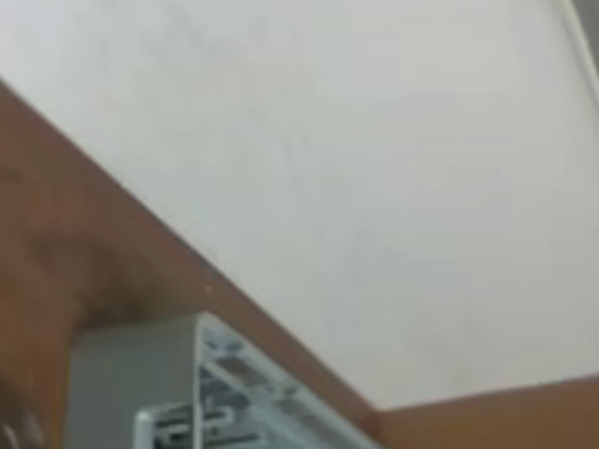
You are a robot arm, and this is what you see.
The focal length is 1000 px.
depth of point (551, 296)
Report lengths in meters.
1.030 meters

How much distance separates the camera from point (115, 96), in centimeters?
71.6 centimeters

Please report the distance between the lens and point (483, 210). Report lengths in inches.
34.8 inches

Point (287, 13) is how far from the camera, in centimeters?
66.0 centimeters

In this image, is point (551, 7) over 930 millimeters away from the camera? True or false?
False

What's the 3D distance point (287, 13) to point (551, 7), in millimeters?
168 millimeters

